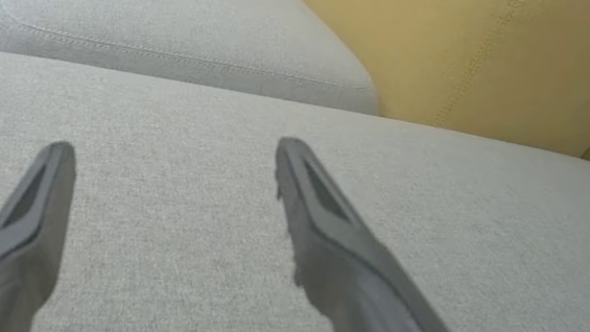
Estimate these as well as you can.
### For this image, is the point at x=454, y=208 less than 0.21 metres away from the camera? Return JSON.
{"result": false}

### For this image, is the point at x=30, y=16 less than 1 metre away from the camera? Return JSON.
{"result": true}

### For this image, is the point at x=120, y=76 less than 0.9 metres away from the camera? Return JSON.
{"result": true}

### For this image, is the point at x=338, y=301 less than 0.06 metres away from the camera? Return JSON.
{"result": false}

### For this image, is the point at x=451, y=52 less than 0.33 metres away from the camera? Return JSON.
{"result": false}

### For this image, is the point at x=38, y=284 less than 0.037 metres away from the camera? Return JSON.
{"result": false}

